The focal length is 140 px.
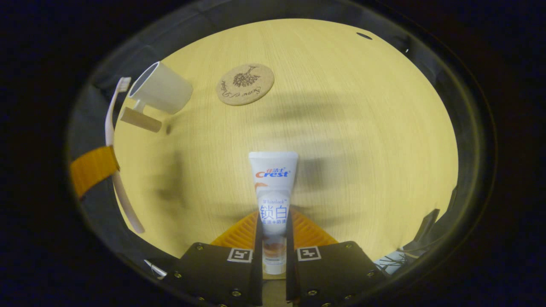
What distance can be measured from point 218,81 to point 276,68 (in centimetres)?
10.9

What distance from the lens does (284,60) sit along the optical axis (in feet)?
0.591

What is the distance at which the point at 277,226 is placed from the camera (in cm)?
12.4

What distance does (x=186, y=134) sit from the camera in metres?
0.207

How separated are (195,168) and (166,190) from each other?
0.306 ft

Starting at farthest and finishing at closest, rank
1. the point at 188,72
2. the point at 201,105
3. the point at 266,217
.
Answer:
the point at 188,72 > the point at 201,105 > the point at 266,217

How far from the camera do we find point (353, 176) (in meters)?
0.154

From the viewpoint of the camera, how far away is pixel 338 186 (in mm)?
158

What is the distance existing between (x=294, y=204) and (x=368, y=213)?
10.6 centimetres

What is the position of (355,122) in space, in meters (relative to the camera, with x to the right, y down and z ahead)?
(0.117, -0.068, 0.155)

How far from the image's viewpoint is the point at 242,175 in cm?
18.3

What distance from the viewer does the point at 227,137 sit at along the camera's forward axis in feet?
0.626

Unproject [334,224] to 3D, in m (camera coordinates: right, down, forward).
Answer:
(0.086, 0.086, 0.156)

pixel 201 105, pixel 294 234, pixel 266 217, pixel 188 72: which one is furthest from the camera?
pixel 188 72

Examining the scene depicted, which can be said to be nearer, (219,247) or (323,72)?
(219,247)

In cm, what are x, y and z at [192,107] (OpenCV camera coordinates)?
(-14.1, -12.4, 21.0)

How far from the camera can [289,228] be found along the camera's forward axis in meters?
0.111

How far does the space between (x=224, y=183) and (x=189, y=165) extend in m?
0.074

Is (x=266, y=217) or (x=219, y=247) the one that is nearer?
(x=219, y=247)

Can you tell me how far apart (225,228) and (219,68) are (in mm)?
336

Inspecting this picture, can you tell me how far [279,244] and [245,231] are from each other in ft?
0.168

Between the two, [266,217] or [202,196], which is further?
[202,196]

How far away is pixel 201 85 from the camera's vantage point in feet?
0.692
